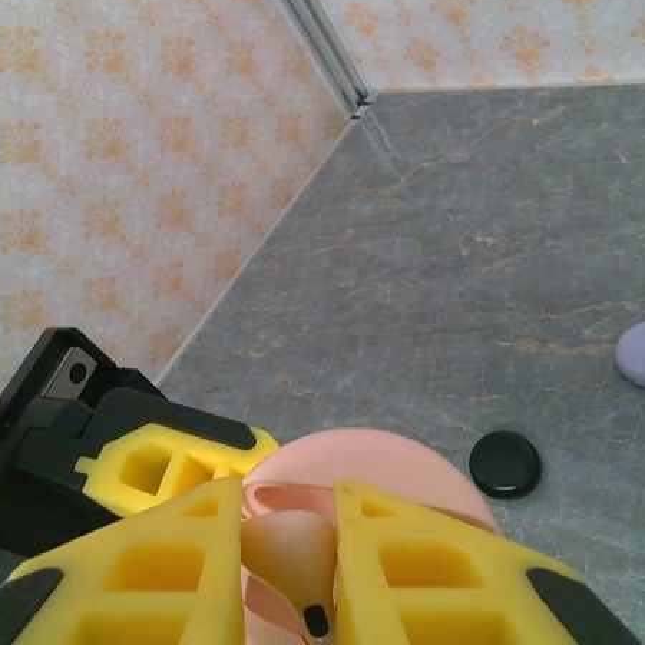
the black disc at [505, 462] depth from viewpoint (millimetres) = 392
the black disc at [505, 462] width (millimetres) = 48
